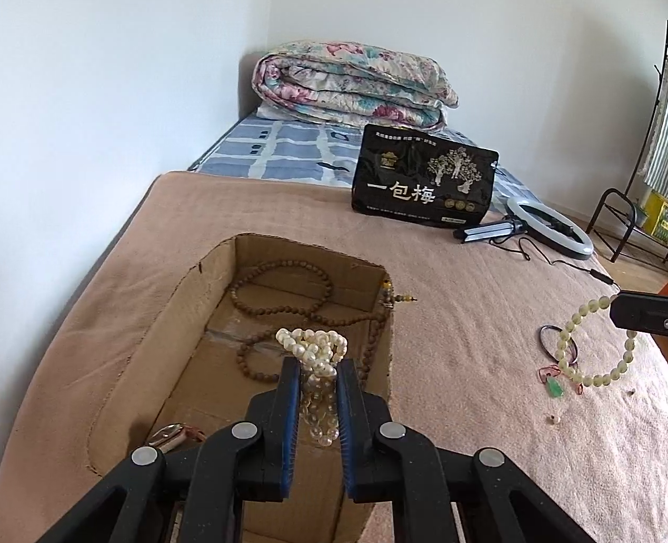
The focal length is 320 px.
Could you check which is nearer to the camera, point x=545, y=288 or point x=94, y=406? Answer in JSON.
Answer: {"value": "point x=94, y=406"}
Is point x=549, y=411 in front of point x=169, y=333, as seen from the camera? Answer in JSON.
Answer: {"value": false}
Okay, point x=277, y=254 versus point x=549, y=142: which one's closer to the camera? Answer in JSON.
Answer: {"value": "point x=277, y=254"}
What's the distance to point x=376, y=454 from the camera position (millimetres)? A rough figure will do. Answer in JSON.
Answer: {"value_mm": 72}
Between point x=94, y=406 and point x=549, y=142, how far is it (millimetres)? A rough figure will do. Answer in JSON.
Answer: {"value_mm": 2251}
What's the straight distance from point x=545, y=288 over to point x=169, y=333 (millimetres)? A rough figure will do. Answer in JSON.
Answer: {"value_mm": 535}
